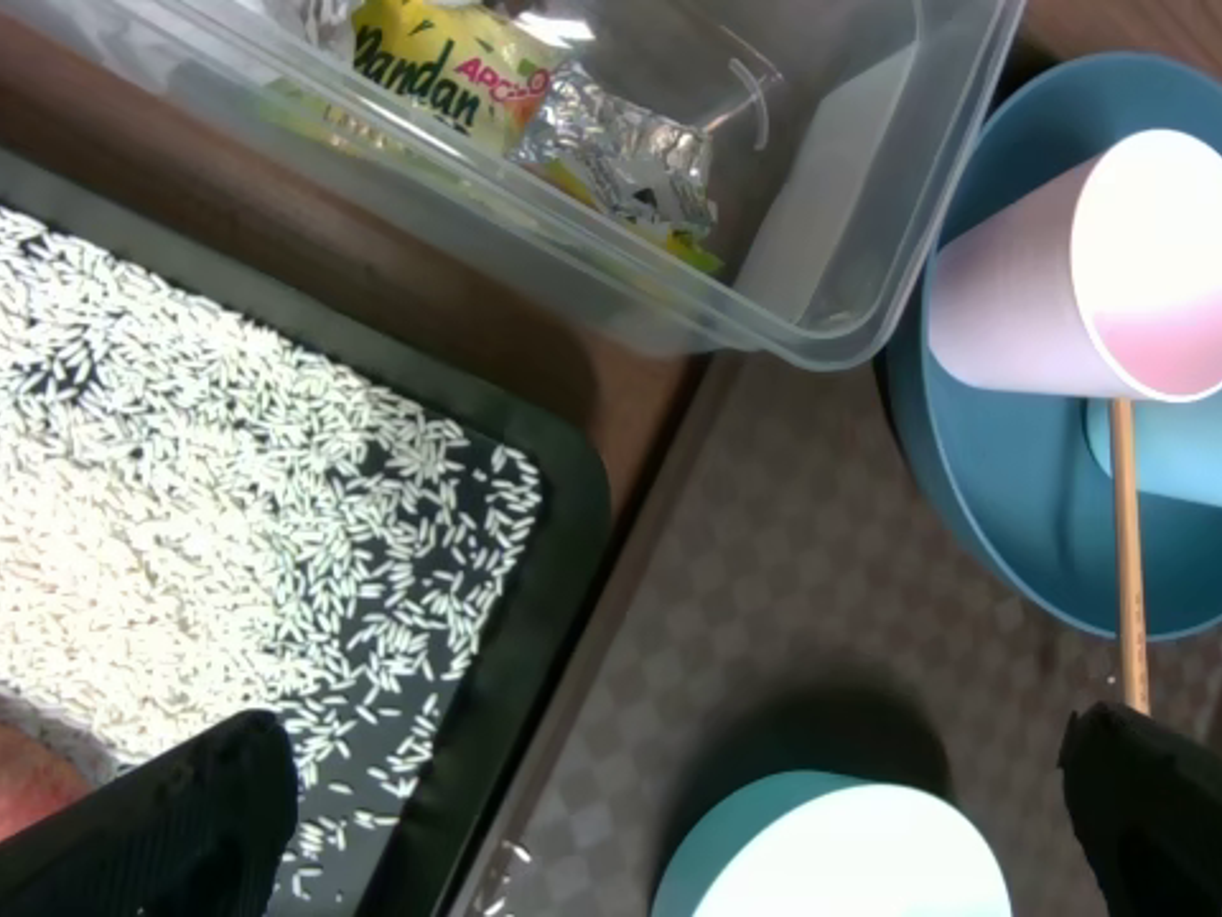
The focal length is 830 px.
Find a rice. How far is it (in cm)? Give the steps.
Pixel: (110, 459)
Edge pixels: (20, 703), (213, 305)
Size in pixels = √((213 − 20)² + (703 − 305)²) = 442 px
True size ≈ 11.2 cm
Depth = focal length × true size / size in pixels = 830 × 11.2 / 442 = 21.0 cm
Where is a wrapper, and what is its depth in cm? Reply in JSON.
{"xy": [451, 90], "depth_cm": 23.4}
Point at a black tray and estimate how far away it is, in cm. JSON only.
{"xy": [520, 612], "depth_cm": 25.2}
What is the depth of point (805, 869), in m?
0.239
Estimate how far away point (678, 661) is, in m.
0.271
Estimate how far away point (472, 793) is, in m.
0.244
